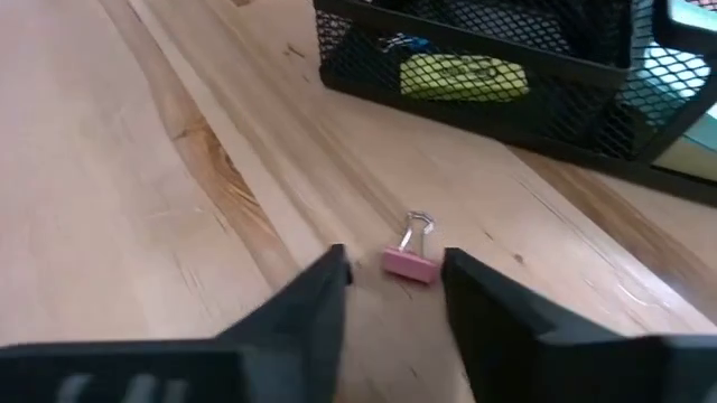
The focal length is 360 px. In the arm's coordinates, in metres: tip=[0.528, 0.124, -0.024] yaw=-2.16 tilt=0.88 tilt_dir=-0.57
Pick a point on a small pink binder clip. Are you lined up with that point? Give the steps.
Small pink binder clip: pixel (409, 265)
Spot straight below the gripper: (398, 270)
Gap right in the image: about 0.003 m
Gap up in the image: about 0.001 m
Image right, in the arm's axes = (cos(yaw), sin(yaw)) = (cos(-2.16), sin(-2.16)) = (-0.556, -0.831)
Image up, in the arm's axes = (-sin(yaw), cos(yaw)) = (0.831, -0.556)
Move = gap right * image right + gap up * image up = 0.003 * (-0.556, -0.831) + 0.001 * (0.831, -0.556) = (-0.001, -0.003) m
Goal = tip + move = (0.528, 0.124) + (-0.001, -0.003) = (0.527, 0.121) m
Length of the move = sqrt((-0.001)^2 + (-0.003)^2) = 0.003 m
Lined up (within 0.02 m)? 0.003 < 0.02, so yes
